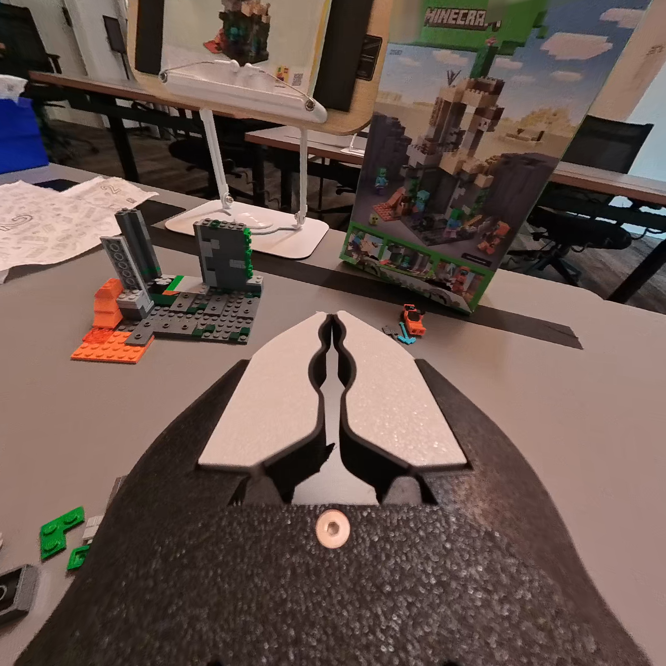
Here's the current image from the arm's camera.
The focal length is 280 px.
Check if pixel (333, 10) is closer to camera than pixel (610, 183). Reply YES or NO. YES
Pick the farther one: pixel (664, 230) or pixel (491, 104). pixel (664, 230)
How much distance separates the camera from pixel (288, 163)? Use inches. 59.0
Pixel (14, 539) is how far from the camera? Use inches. 5.4
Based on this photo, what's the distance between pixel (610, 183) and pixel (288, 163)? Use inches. 59.0
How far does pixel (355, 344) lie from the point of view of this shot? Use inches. 4.1
